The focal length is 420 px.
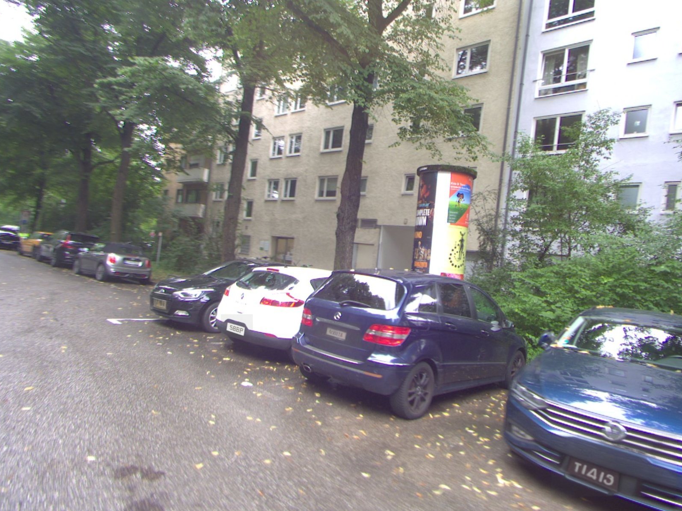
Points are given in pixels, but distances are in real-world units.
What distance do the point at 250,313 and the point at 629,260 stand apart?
22.0 ft

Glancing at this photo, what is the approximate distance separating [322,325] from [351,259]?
7.27 meters

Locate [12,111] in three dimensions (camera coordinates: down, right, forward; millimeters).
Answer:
(-7388, -17503, 23676)

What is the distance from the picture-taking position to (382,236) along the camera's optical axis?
22.0m

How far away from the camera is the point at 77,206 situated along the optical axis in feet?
105

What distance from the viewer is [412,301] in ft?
15.1

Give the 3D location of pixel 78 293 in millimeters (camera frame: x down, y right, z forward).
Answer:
(968, -6889, 11459)

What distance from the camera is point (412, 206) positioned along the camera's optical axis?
20712mm

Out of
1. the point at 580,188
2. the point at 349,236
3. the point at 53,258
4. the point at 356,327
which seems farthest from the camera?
the point at 53,258

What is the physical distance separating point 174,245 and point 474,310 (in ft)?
63.2

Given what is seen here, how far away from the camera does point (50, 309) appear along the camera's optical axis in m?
8.61

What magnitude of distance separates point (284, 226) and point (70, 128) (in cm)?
1438

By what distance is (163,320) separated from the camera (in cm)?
890

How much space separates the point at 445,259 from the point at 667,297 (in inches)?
176

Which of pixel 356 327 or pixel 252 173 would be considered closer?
pixel 356 327

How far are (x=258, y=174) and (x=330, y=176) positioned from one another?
23.4 ft

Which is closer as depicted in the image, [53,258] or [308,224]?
[53,258]

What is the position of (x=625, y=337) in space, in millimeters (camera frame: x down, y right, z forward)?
(1037, 3722, 5287)

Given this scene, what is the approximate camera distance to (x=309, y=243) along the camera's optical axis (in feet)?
84.1

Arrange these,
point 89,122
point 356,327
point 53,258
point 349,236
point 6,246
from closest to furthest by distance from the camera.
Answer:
point 356,327, point 349,236, point 53,258, point 89,122, point 6,246

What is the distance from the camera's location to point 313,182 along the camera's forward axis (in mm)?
25821

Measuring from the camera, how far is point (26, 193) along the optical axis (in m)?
35.7

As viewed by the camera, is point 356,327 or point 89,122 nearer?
point 356,327
